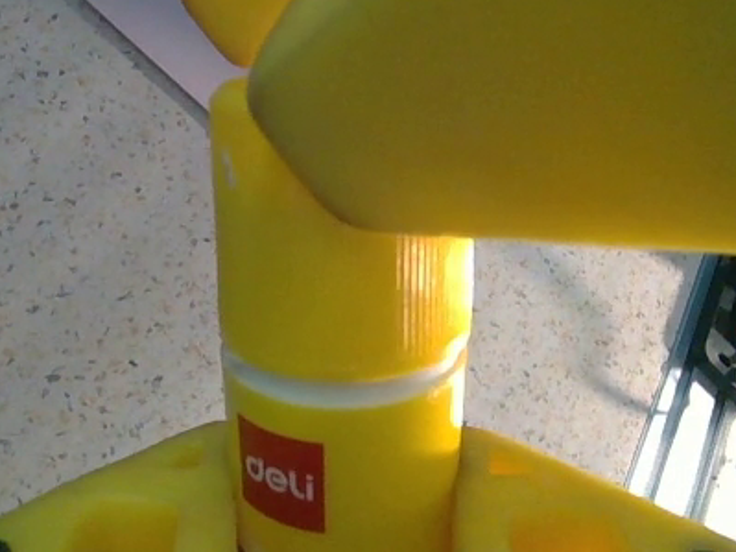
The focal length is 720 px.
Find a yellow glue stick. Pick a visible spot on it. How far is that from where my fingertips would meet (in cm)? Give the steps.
Where the fingertips would meet: at (345, 471), depth: about 9.3 cm
Yellow glue stick: at (345, 320), depth: about 6.2 cm
Ahead = object depth - fingertip depth = 6.2 - 9.3 = -3.1 cm
Right of the fingertips: about 0.0 cm
Down from the fingertips: about -2.4 cm
Total distance = sqrt(ahead^2 + right^2 + down^2) = sqrt((-3.1)^2 + 0.0^2 + (-2.4)^2) = 3.9 cm
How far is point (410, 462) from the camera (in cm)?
6.8
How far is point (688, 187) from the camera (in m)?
0.045
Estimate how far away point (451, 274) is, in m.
0.068
